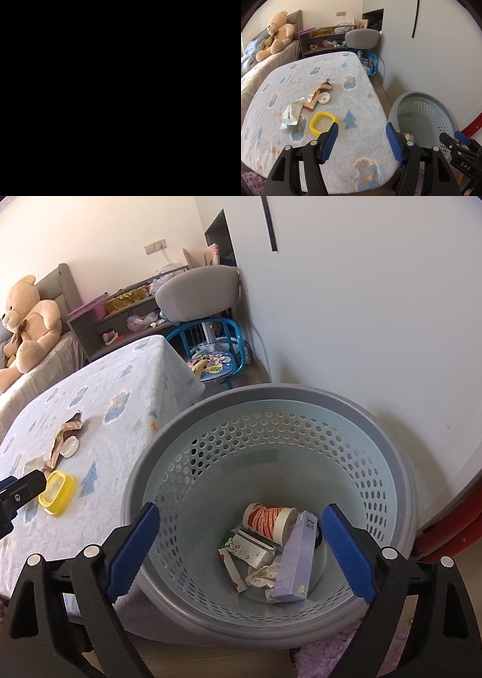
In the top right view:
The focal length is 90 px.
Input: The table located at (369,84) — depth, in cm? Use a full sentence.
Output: The distance between the lens and the table located at (369,84) is 33.1 centimeters.
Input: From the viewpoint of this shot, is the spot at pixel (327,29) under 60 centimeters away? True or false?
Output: False
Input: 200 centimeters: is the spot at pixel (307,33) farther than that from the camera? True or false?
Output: False
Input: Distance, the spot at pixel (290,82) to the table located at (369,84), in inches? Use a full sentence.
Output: The table located at (369,84) lies at a distance from the spot at pixel (290,82) of about 14.2 inches.
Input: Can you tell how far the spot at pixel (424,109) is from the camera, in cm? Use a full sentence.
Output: Measured from the camera, the spot at pixel (424,109) is 31.0 centimeters away.
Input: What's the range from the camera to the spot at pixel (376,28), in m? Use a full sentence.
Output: Seen from the camera, the spot at pixel (376,28) lies at a depth of 1.142 meters.
